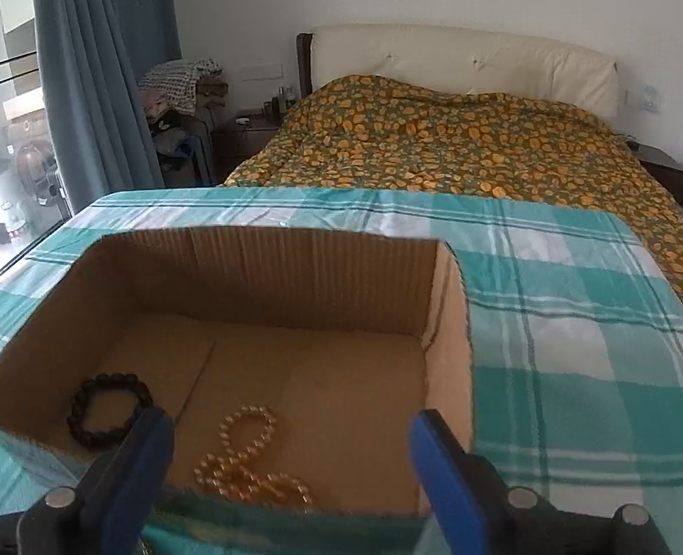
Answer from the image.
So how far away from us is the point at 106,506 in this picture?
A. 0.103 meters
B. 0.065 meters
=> B
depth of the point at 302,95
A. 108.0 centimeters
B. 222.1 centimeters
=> B
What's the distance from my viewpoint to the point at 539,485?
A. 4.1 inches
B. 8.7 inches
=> B
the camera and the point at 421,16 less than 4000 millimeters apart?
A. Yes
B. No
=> A
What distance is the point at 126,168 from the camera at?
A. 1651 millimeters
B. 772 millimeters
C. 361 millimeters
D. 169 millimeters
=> A
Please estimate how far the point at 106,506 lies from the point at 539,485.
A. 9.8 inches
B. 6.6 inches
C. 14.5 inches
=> A
